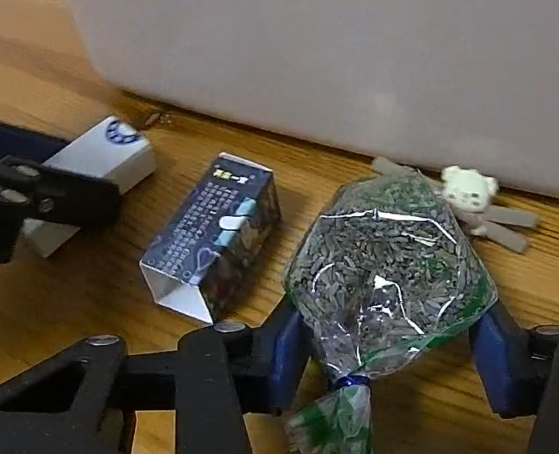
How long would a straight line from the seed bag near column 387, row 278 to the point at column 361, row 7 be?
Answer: 3.2 inches
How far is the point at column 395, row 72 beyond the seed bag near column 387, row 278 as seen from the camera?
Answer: 1.8 inches
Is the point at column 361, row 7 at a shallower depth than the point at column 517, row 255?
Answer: yes
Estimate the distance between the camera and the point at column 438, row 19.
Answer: 5.8 inches
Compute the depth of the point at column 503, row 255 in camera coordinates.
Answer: 7.3 inches
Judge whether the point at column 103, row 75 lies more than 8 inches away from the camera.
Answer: yes
